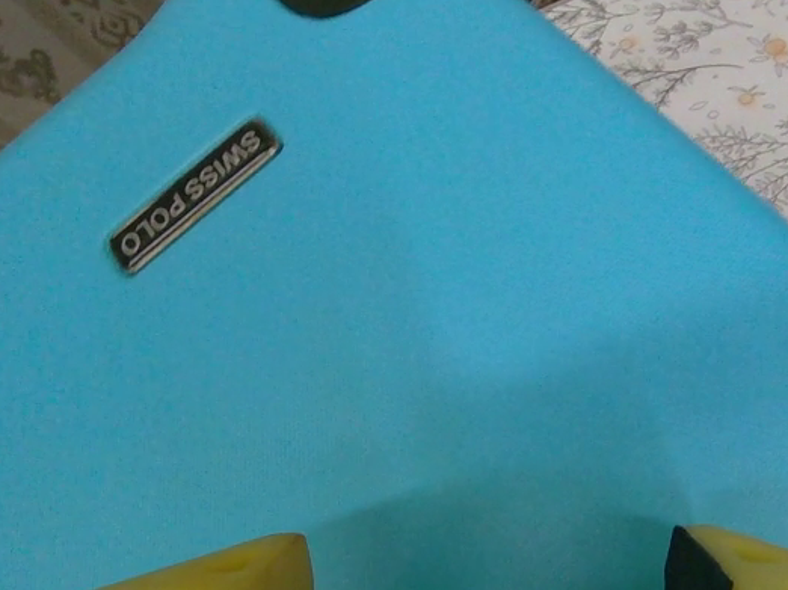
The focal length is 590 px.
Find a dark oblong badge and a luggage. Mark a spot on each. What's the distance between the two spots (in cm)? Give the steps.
Dark oblong badge: at (197, 196), depth ≈ 15.3 cm
Luggage: at (491, 359), depth ≈ 12.7 cm
Difference in the image plane ≈ 8.7 cm
Depth difference = 15.3 - 12.7 = 2.6 cm
Distance = √(difference in the image plane² + depth difference²) = √(8.7² + 2.6²) = 9.1 cm
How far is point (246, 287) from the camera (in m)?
0.143
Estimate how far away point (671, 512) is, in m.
0.113
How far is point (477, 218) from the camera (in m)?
0.136
